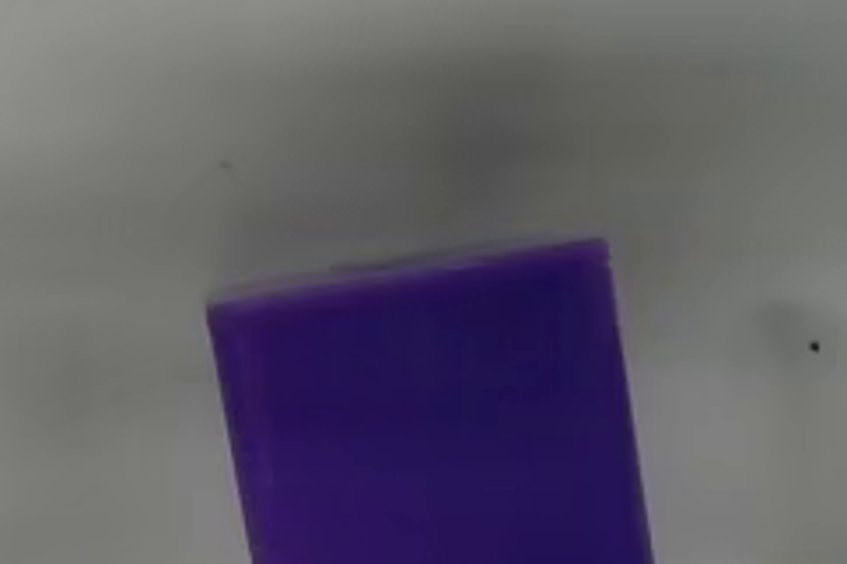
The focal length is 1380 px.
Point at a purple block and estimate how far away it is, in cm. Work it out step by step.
Location: (439, 464)
Opposite edges: (242, 498), (635, 430)
Span in the image = √((635 − 242)² + (498 − 430)²) = 399 px
Real span ≈ 2.9 cm
Distance from the camera = focal length × real span ÷ span in the image = 1380 × 2.9 ÷ 399 = 10.0 cm
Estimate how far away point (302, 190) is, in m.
0.123
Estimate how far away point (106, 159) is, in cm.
12.2
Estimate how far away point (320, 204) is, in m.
0.123
